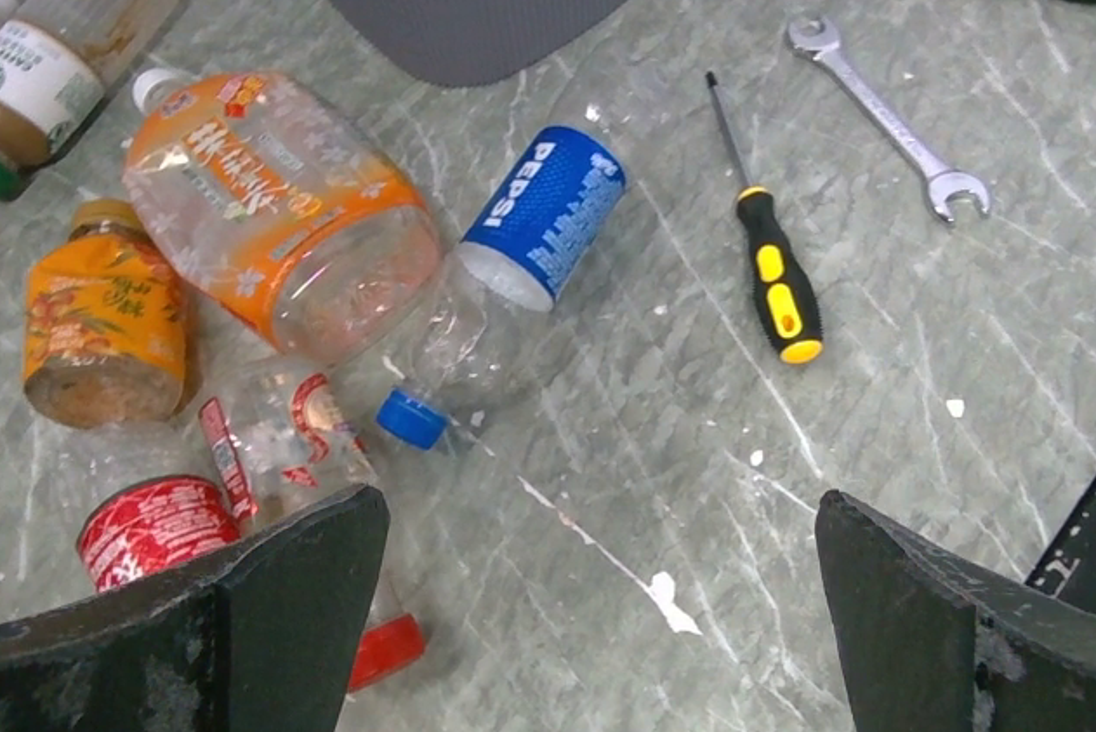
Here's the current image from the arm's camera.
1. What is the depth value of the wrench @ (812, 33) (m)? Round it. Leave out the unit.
0.47
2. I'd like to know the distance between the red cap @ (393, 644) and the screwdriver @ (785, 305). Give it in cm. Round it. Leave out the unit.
24
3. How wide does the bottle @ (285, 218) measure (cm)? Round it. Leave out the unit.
11
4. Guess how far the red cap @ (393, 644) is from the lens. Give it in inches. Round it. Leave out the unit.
12
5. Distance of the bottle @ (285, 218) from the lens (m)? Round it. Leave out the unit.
0.34
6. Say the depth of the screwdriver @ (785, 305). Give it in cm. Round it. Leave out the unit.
37
